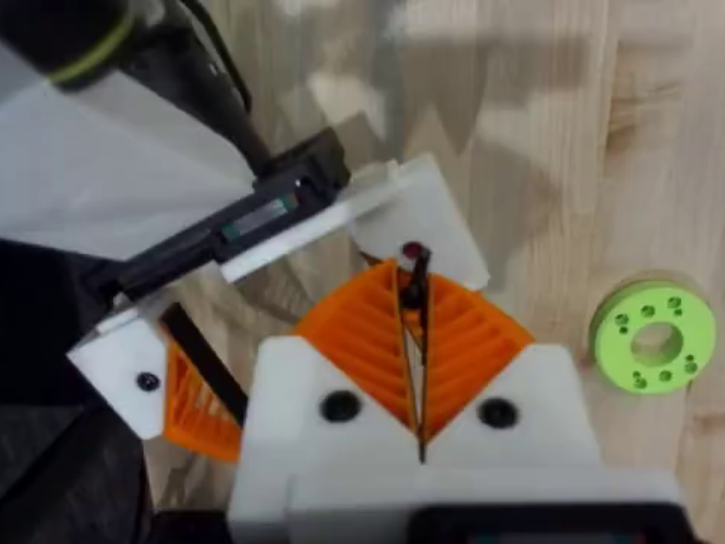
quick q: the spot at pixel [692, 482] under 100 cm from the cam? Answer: Yes
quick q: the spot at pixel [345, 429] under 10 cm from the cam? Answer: No
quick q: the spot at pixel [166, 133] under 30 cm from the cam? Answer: Yes
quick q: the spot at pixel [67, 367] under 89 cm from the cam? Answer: No
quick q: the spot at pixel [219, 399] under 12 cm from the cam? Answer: No
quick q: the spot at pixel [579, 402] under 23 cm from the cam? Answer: Yes
